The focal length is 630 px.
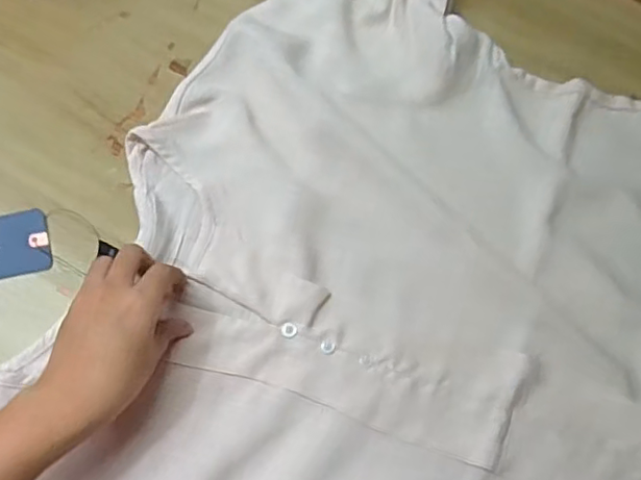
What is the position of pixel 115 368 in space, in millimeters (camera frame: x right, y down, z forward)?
(-117, 74, 341)

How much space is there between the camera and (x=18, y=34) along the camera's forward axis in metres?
0.50

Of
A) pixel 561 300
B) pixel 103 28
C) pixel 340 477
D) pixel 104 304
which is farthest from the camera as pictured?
pixel 103 28

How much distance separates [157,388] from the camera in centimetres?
39.9

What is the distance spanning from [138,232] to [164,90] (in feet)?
0.40

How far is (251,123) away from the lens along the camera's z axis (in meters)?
0.48

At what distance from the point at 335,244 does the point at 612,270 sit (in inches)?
7.92

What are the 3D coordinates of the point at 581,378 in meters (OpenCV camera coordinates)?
(0.176, 0.098, 0.442)

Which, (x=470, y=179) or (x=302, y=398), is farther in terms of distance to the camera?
(x=470, y=179)

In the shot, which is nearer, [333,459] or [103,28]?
[333,459]

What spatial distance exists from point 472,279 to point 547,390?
9.1 cm

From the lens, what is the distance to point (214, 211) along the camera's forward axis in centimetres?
45.7

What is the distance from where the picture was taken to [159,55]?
0.51m

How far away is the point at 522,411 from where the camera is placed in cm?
42.8

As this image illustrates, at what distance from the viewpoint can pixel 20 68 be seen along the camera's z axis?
0.48 meters

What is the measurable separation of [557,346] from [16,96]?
0.43 meters

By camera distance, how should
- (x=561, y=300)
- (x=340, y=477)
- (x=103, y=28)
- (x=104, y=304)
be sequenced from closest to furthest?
(x=104, y=304), (x=340, y=477), (x=561, y=300), (x=103, y=28)

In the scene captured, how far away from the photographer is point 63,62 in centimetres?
49.3

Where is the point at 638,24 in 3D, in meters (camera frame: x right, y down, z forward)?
(0.262, -0.174, 0.592)

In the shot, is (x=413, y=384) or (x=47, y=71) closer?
(x=413, y=384)

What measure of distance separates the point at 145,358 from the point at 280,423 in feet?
0.34

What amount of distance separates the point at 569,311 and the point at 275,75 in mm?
275

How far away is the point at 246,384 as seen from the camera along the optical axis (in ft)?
1.34
